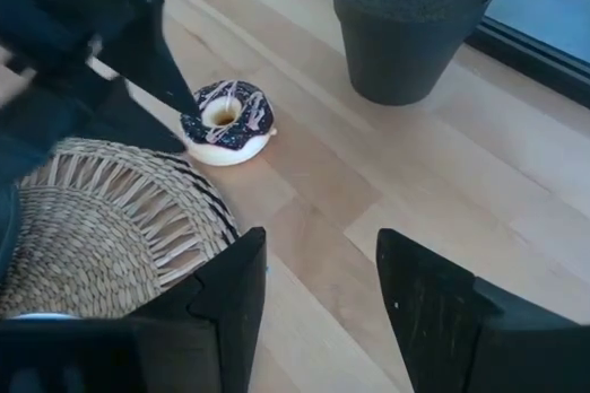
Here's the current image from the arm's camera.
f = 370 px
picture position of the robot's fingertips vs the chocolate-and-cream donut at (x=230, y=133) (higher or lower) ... lower
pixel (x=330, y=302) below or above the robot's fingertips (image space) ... below
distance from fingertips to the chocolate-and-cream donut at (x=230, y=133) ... 20.2cm
